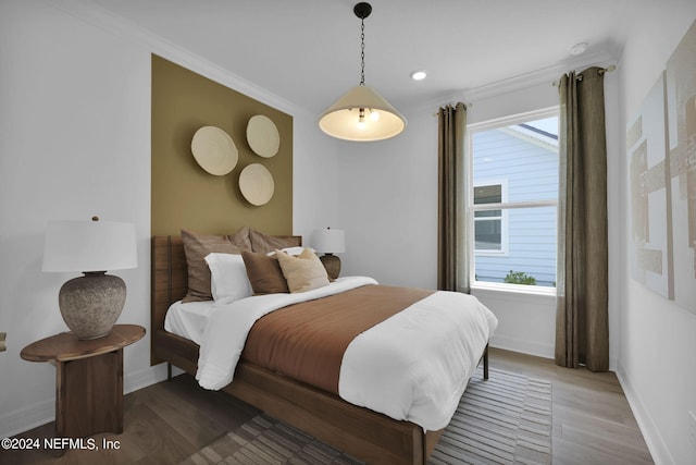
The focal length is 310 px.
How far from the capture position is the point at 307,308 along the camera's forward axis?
208 centimetres

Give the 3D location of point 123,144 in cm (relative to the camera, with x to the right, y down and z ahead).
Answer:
(-172, -67, 240)

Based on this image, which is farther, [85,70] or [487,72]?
[487,72]

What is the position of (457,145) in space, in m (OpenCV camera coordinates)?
(1.21, -0.97, 3.49)

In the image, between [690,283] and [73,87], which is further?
[73,87]

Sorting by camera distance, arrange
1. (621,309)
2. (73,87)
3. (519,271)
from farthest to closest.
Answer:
(519,271)
(621,309)
(73,87)

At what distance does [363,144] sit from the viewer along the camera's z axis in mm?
4316

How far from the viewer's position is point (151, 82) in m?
2.57

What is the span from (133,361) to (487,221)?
3.62m

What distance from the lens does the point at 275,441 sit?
1802mm

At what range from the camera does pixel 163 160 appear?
266cm

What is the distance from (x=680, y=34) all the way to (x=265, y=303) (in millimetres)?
2574

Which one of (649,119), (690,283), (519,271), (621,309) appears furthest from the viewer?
(519,271)

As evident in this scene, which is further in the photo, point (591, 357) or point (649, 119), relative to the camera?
point (591, 357)

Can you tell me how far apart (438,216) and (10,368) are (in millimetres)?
3633

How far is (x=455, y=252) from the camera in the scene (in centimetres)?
345

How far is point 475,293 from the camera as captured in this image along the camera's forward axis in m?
3.46

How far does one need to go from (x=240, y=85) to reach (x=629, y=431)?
4.14 meters

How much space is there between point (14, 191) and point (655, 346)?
12.9 ft

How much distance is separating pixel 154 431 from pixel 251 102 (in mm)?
3014

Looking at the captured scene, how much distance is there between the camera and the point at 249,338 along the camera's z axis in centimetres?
187

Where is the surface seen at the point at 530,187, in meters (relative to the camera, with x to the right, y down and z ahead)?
(1.93, -0.47, 3.32)

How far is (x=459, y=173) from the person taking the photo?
3.45 m
